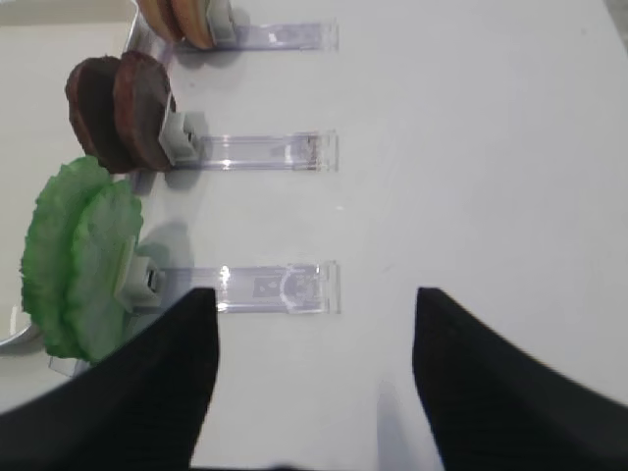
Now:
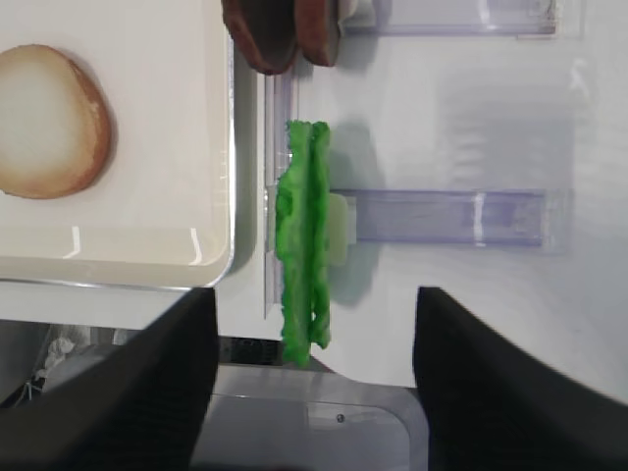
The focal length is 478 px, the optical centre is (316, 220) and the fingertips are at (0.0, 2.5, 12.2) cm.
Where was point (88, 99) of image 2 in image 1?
out of view
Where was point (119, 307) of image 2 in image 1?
out of view
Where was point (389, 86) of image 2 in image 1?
[205, 200]
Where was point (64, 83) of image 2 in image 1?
out of view
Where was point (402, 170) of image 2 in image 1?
[211, 256]
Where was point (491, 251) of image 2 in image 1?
[278, 318]
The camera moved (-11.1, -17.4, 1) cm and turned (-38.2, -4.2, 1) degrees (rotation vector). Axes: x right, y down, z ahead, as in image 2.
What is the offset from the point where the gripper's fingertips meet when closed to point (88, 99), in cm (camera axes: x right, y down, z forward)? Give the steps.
In image 1: out of view, so can't triangulate
Estimated depth ~ 29.9 cm
Right of the camera ~ -14.1 cm
Down from the camera ~ -7.5 cm
From the fingertips = (right, down, depth) - fingertips = (-14.1, -7.5, 29.9) - (0.0, 2.5, 12.2) = (-14.1, -10.0, 17.7) cm
If I closed now, would that point be between the fingertips? no
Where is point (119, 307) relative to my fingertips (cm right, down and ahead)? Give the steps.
In image 1: out of view, so can't triangulate
Estimated depth ~ 33.8 cm
Right of the camera = (x - centre x) * depth / focal length = (119 - 316) * 33.8 / 478 = -13.9 cm
Down from the camera = (y - centre y) * depth / focal length = (307 - 220) * 33.8 / 478 = 6.2 cm
From the fingertips = (right, down, depth) - fingertips = (-13.9, 6.2, 33.8) - (0.0, 2.5, 12.2) = (-13.9, 3.7, 21.6) cm
If I closed now, would that point be between the fingertips? no
